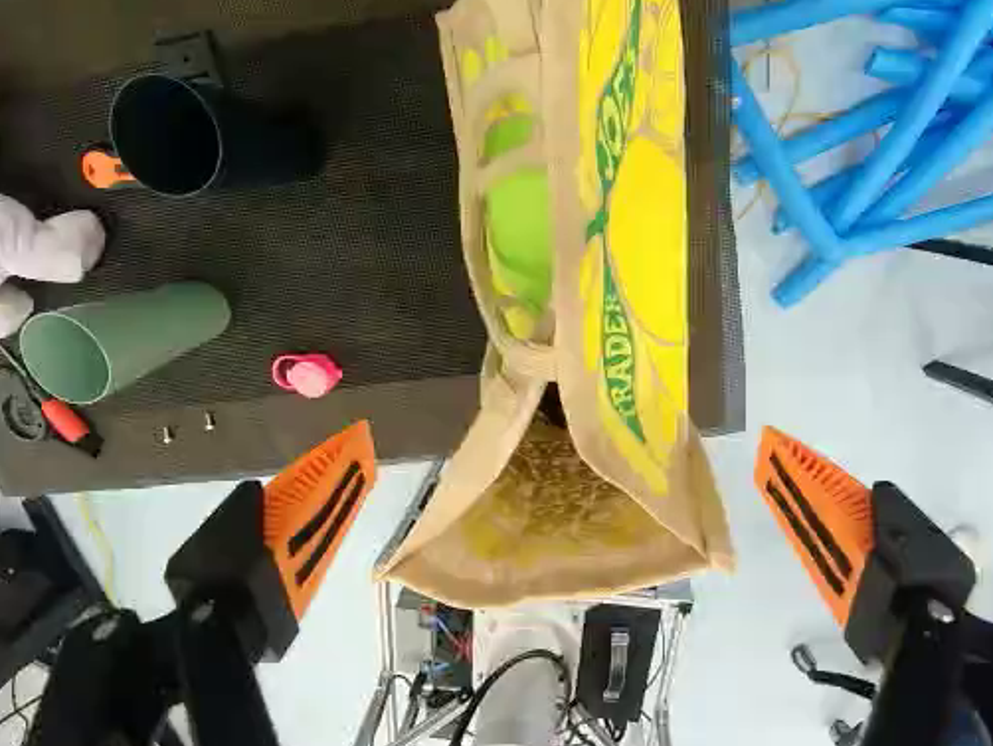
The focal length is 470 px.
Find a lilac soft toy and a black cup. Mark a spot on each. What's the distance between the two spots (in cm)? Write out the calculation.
Lilac soft toy: pixel (26, 246), depth ≈ 47.7 cm
Black cup: pixel (184, 137), depth ≈ 39.8 cm
Offset across the image ≈ 25.2 cm
Depth offset = 47.7 − 39.8 = 7.9 cm
Straight-line distance = √(offset across the image² + depth offset²) = √(25.2² + 7.9²) = 26.4 cm
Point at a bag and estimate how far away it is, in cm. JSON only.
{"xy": [568, 72], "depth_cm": 22.4}
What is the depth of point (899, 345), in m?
1.209
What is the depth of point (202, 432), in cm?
62.6
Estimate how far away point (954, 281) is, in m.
1.153
